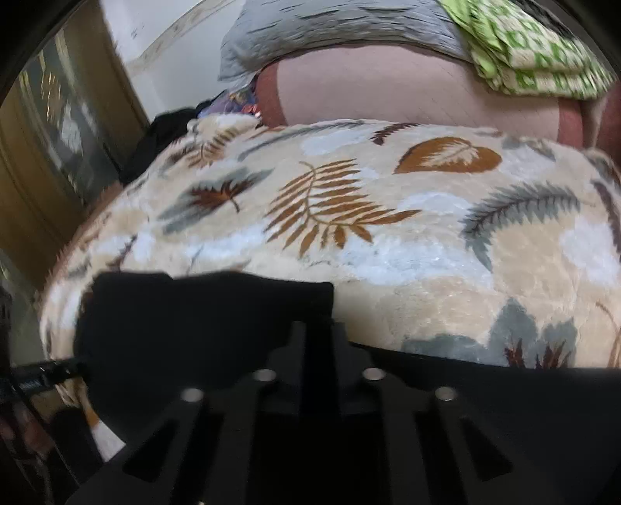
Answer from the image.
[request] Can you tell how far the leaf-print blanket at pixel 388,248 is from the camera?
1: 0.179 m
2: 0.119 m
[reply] 1
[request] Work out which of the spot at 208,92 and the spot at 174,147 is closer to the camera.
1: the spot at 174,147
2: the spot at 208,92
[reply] 1
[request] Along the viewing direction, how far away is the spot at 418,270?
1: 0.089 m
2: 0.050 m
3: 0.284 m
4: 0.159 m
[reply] 4
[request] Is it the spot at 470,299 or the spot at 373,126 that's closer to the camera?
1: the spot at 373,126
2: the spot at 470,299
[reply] 2
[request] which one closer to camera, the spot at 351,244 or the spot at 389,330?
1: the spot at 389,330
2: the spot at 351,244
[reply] 1
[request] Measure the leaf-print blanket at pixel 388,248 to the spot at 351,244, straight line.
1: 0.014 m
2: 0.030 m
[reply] 2
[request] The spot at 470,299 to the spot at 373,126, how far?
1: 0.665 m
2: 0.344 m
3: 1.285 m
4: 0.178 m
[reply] 2
